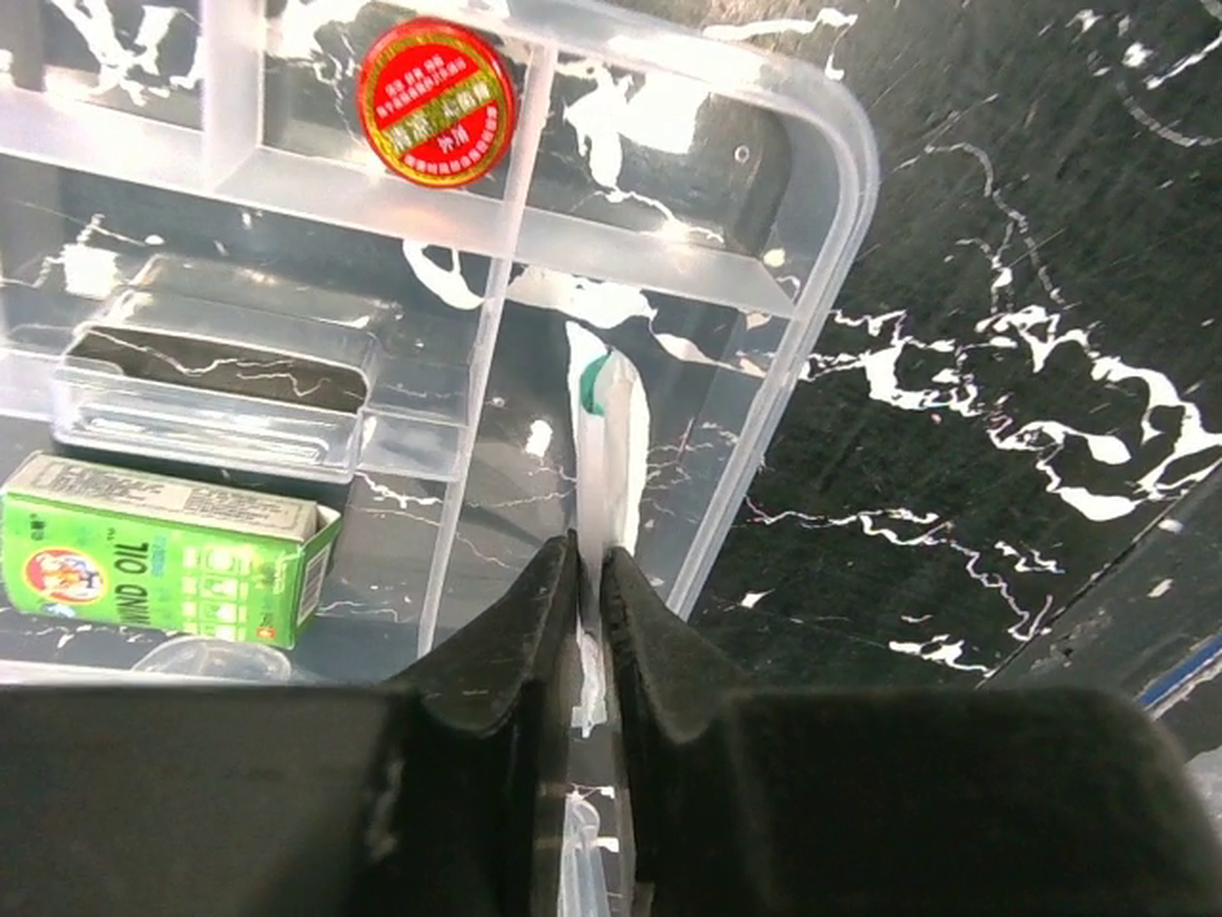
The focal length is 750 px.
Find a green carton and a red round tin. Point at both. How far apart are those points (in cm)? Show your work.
Green carton: pixel (163, 564), depth ≈ 15.1 cm
Red round tin: pixel (436, 100), depth ≈ 12.0 cm
Offset in the image plane ≈ 10.1 cm
Depth offset = 15.1 − 12.0 = 3.1 cm
Straight-line distance = √(offset in the image plane² + depth offset²) = √(10.1² + 3.1²) = 10.6 cm
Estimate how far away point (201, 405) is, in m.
0.129
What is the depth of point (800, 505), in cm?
19.2
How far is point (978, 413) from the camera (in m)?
0.181
